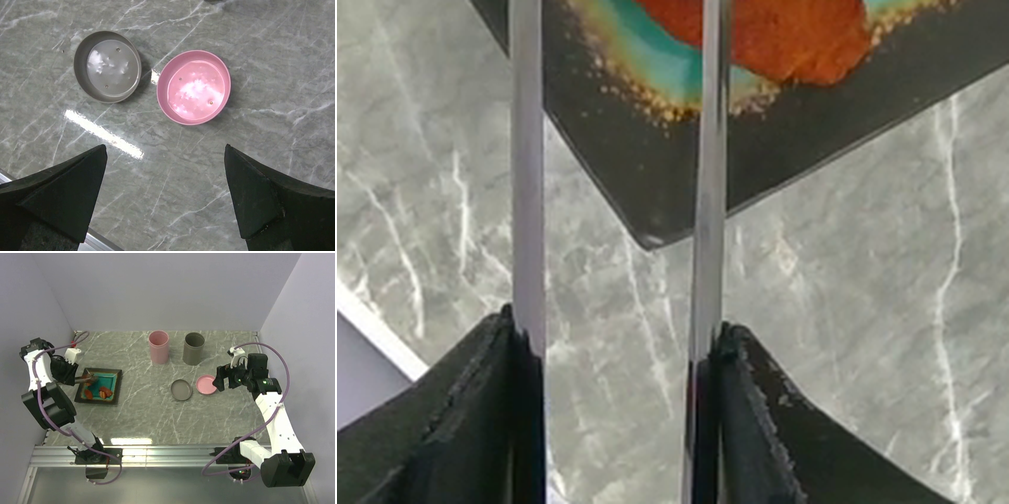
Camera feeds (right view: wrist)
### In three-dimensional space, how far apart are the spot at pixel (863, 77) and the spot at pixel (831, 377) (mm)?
The actual distance between the spot at pixel (863, 77) and the spot at pixel (831, 377) is close to 121 mm.

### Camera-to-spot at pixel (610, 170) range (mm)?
Along the camera's viewing axis, the spot at pixel (610, 170) is 254 mm out.

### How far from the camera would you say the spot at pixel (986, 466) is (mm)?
In camera coordinates, the spot at pixel (986, 466) has a depth of 355 mm.

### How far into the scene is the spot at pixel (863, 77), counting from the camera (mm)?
The spot at pixel (863, 77) is at a depth of 249 mm.

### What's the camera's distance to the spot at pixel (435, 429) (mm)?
The spot at pixel (435, 429) has a depth from the camera of 98 mm.

